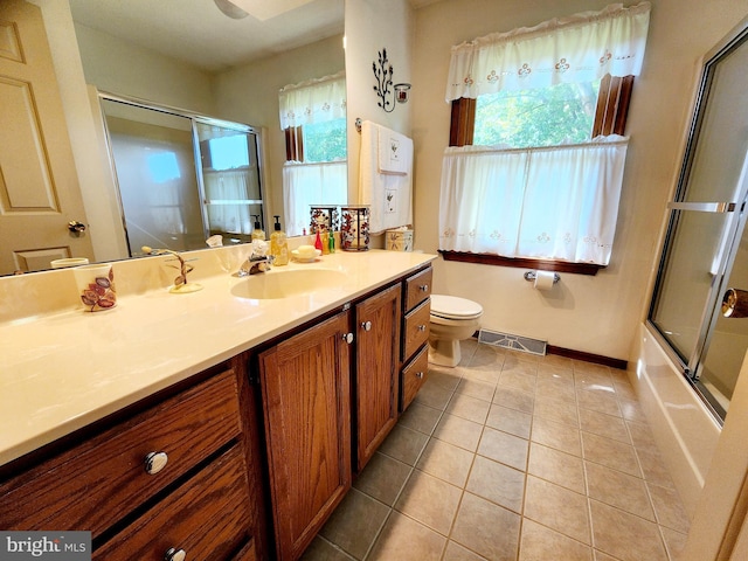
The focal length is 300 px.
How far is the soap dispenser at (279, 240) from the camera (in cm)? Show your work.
Edges: (276, 215), (280, 266)
Actual size ~ 23.0 cm
Size in pixels = sqrt((280 - 276)**2 + (266 - 215)**2) = 51 px
Distance = focal length * actual size / size in pixels = 300 * 23.0 / 51 = 135.3 cm
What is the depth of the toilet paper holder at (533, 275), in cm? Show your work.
Edges: (523, 275), (560, 278)
Actual size ~ 26.9 cm
Size in pixels = sqrt((560 - 523)**2 + (278 - 275)**2) = 37 px
Distance = focal length * actual size / size in pixels = 300 * 26.9 / 37 = 218.1 cm
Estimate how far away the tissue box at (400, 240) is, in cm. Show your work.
Edges: (384, 240), (413, 240)
Actual size ~ 19.2 cm
Size in pixels = 413 - 384 = 29 px
Distance = focal length * actual size / size in pixels = 300 * 19.2 / 29 = 198.6 cm
